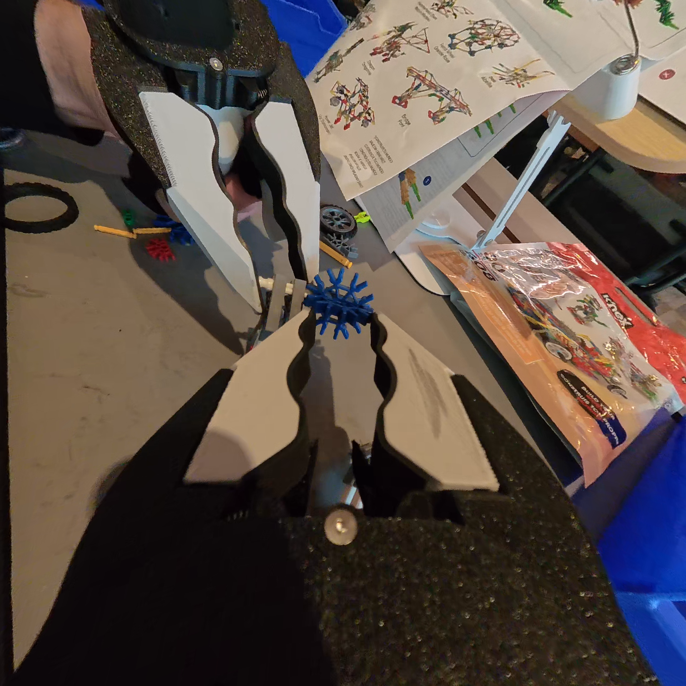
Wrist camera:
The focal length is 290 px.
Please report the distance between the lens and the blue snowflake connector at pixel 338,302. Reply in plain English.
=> Close to 14.6 cm.
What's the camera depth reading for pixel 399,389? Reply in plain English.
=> It's about 8.7 cm away.
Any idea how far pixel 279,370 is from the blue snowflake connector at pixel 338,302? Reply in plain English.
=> That's roughly 6.3 cm.
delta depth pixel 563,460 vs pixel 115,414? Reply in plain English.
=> 7.7 cm behind.
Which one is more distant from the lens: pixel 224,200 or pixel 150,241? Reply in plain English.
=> Pixel 150,241 sits farther back.
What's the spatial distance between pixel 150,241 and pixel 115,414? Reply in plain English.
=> ~13.0 cm
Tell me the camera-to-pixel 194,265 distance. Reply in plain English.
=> It's about 22.0 cm away.
